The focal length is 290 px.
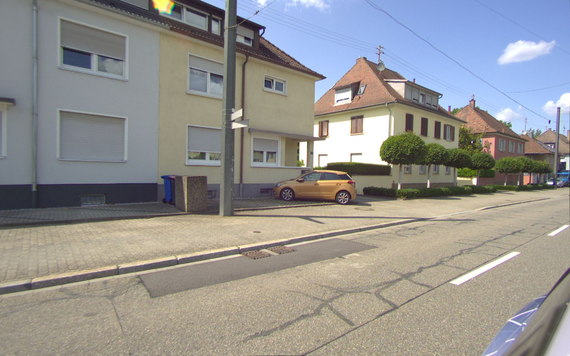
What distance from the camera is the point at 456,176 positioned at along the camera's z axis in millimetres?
29180

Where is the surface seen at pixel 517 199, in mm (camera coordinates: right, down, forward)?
(14959, 1542, 18636)

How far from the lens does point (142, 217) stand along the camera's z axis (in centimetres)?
841

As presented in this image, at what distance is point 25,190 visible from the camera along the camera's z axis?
9130 mm

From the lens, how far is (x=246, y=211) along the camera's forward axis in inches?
400

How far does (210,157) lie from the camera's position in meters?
13.5

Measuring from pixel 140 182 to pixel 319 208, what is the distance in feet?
22.8

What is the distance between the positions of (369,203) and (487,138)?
3164 centimetres

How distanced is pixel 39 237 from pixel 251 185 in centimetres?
913

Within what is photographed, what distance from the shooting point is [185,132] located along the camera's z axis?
1227 cm

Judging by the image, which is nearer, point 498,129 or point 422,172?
point 422,172

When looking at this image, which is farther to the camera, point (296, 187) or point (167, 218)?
point (296, 187)

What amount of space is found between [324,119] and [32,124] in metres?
22.5

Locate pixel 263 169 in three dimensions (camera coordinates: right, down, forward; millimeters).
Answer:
(-902, -250, 14831)

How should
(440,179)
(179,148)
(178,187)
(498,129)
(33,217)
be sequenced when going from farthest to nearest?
(498,129)
(440,179)
(179,148)
(178,187)
(33,217)

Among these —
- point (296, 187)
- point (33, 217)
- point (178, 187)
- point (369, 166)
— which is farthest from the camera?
point (369, 166)

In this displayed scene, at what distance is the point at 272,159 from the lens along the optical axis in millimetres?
15695

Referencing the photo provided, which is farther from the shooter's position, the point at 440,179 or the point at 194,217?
the point at 440,179

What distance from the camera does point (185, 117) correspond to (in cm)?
1226

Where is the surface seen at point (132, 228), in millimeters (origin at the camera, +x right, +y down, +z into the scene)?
(-3541, 1235, 7026)

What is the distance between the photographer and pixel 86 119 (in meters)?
10.2

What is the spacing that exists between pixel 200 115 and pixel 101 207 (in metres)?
5.23

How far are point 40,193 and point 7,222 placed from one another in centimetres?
285
